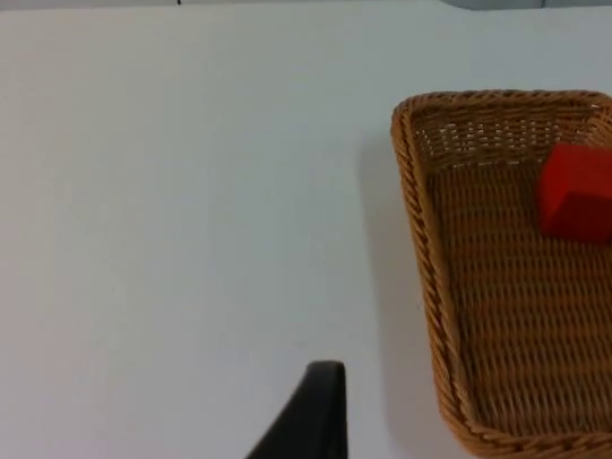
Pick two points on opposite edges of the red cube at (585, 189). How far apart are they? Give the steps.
Real span ≈ 6.7 cm
Edge pixels: (579, 239), (592, 147)
Span in pixels = √((592 - 579)² + (239 - 147)²) = 93 px
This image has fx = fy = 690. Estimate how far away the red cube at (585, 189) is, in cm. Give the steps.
Depth = focal length × real span / span in pixels = 690 × 6.7 / 93 = 49.7 cm
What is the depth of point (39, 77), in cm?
63.5
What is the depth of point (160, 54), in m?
0.665
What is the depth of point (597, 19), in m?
0.733
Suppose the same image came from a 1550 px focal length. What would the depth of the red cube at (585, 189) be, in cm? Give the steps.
Depth = focal length × real span / span in pixels = 1550 × 6.7 / 93 = 111.7 cm
